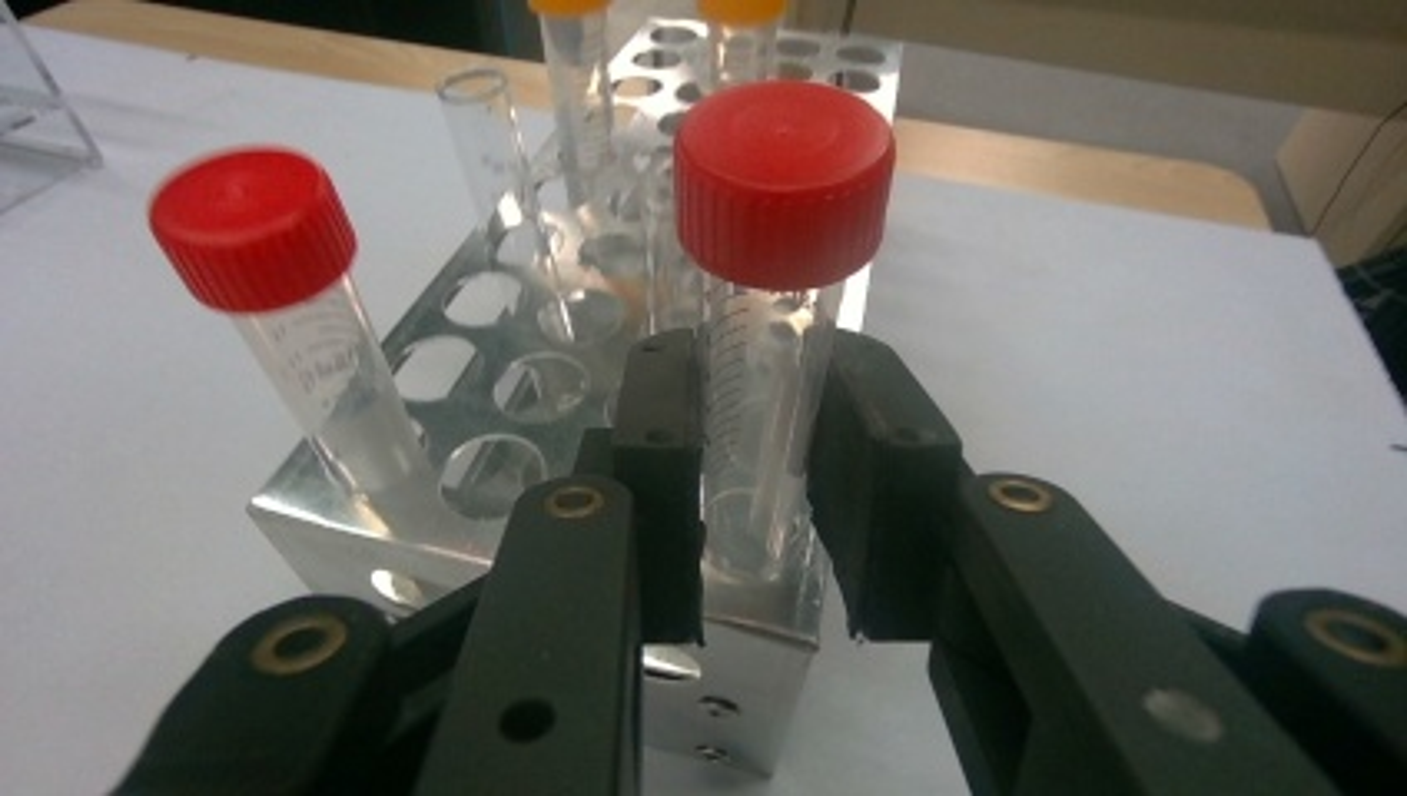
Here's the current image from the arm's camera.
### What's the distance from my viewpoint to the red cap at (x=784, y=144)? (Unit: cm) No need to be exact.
The depth of the red cap at (x=784, y=144) is 5 cm.

